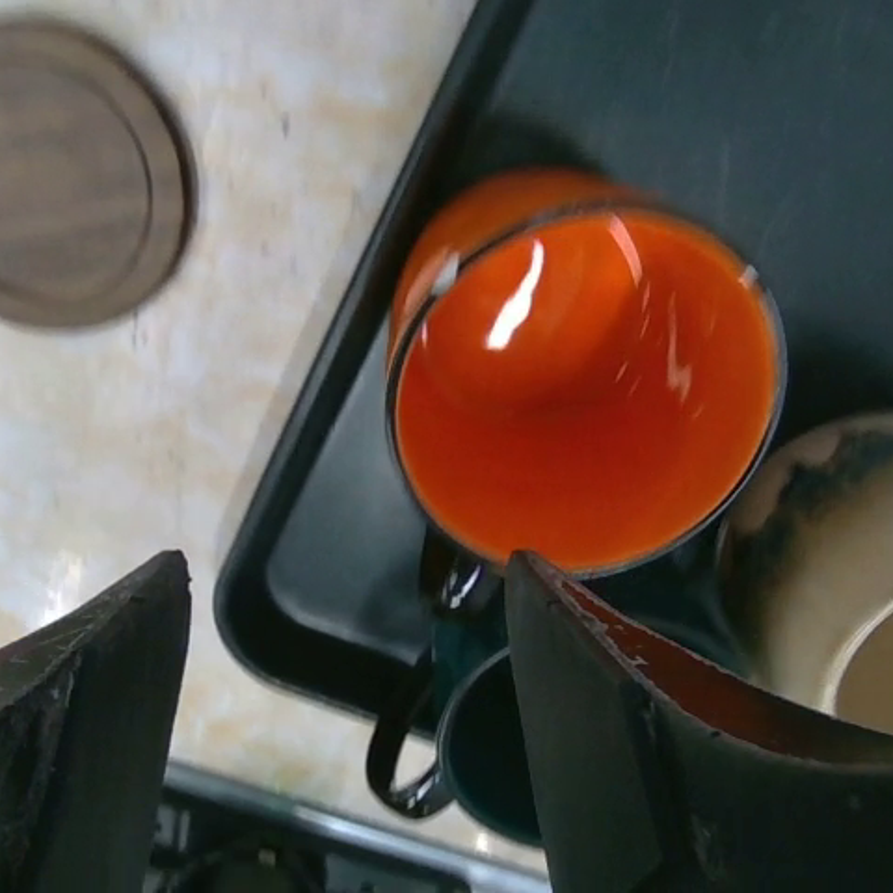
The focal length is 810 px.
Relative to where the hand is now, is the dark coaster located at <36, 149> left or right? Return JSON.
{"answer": "left"}
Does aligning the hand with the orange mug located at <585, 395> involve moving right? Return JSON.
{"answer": true}
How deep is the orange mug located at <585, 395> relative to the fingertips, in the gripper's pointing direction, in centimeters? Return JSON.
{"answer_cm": 9.0}
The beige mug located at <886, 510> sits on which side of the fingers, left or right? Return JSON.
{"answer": "right"}
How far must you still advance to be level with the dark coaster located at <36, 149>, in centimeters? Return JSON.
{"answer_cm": 13.7}
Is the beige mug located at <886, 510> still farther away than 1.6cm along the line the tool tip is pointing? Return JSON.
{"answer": true}
